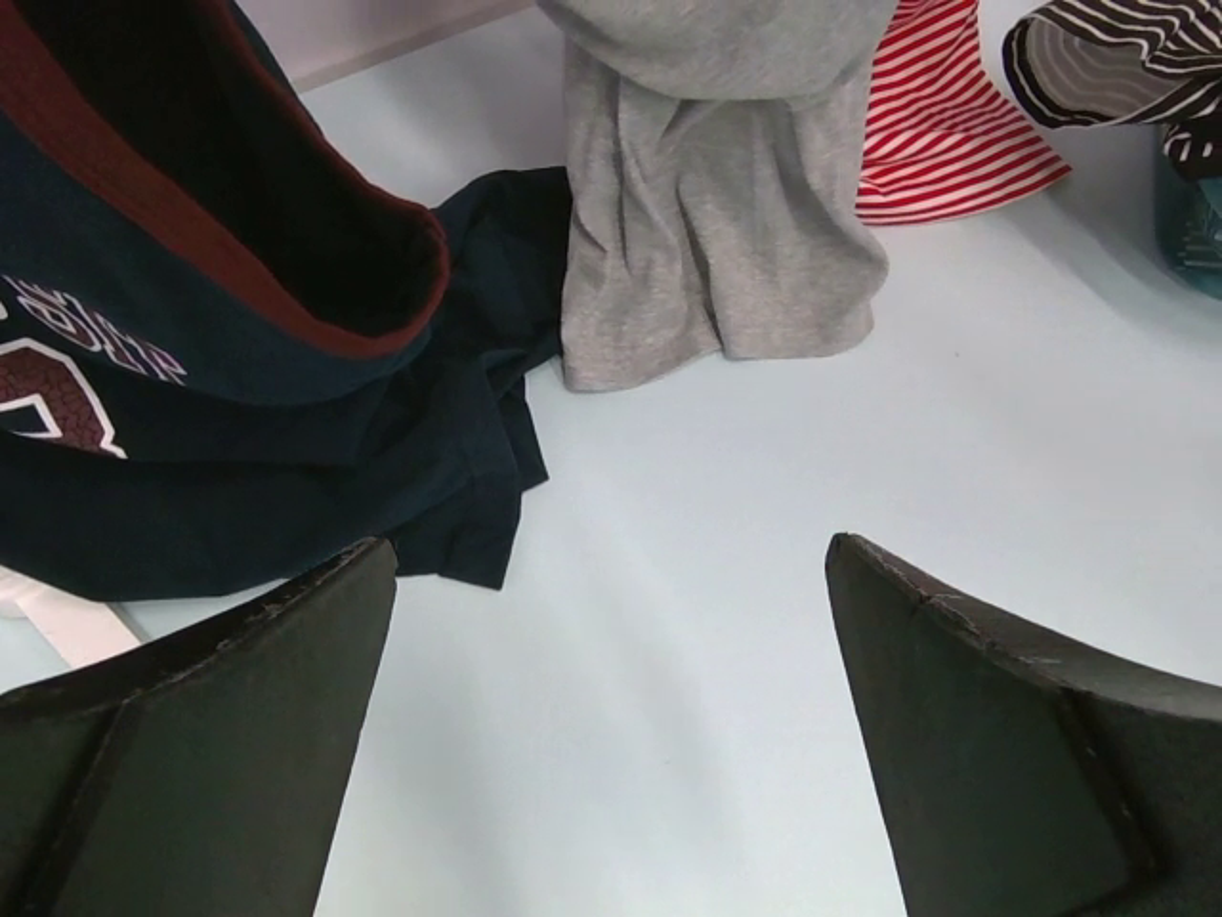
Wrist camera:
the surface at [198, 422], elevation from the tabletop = 89 mm
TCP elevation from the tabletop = 236 mm
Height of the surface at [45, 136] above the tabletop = 249 mm
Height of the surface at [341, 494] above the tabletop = 38 mm
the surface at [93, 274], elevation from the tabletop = 208 mm
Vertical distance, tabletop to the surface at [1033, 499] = 0 mm
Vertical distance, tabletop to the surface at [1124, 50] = 115 mm
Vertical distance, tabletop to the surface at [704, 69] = 146 mm
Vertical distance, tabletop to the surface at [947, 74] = 33 mm
